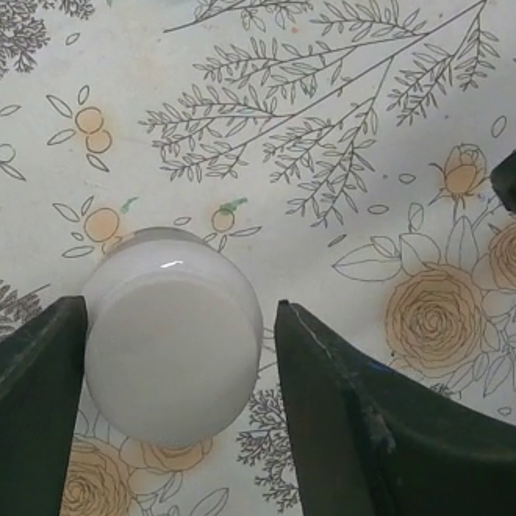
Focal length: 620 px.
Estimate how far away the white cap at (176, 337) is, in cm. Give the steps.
Physical size ≈ 3.9 cm
Edges: (88, 337), (261, 337)
Apparent size = 261 − 88 = 173 px
Distance from the camera = focal length × physical size ÷ apparent size = 620 × 3.9 ÷ 173 = 14.0 cm
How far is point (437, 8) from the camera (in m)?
0.219
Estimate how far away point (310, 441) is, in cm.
10.5
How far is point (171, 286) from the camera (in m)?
0.133
